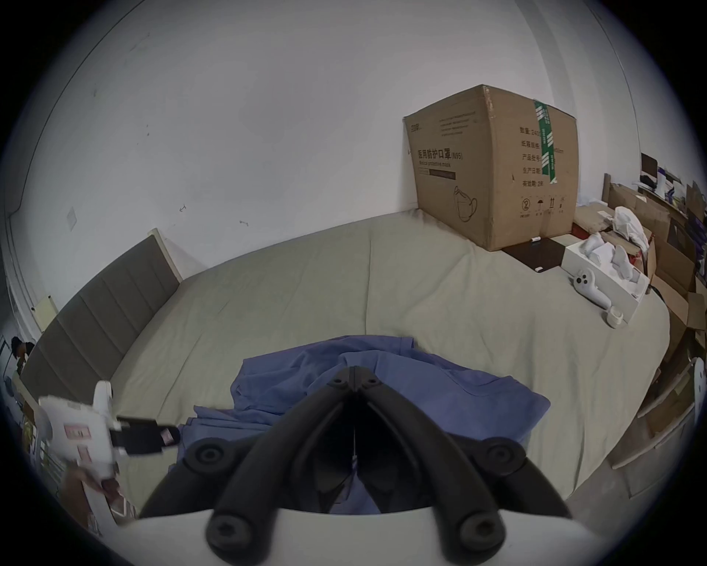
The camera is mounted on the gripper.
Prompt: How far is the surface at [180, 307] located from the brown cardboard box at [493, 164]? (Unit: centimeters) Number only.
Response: 123.6

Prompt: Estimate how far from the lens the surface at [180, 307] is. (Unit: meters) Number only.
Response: 0.700

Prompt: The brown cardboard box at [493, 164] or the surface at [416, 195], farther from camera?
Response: surface at [416, 195]

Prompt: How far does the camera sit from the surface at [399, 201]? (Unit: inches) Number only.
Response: 41.0

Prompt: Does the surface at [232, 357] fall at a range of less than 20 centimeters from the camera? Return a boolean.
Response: false

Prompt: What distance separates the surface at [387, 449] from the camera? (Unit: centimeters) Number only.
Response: 6.5

